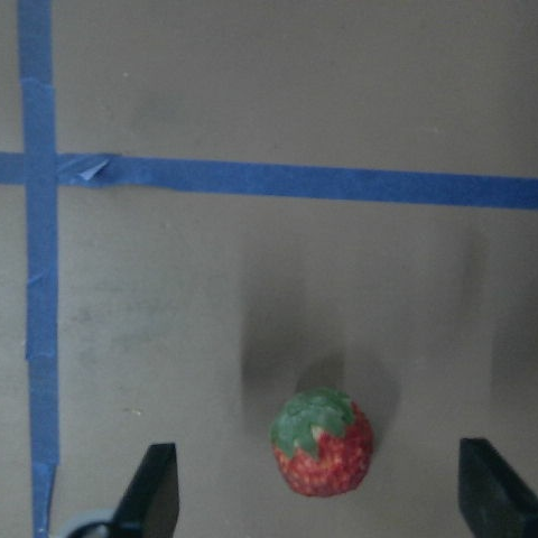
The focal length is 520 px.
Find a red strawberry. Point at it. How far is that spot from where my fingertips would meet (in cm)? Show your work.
Where the fingertips would meet: pixel (315, 457), depth: about 16.0 cm
Red strawberry: pixel (321, 434), depth: about 15.2 cm
Forward = object depth - fingertip depth = 15.2 - 16.0 = -0.8 cm
Right of the fingertips: about 0.1 cm
Down from the fingertips: about -1.0 cm
Distance = sqrt(forward^2 + right^2 + down^2) = sqrt((-0.8)^2 + 0.1^2 + (-1.0)^2) = 1.3 cm
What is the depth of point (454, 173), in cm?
16.4
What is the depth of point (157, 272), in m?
0.169
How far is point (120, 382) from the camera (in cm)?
17.6
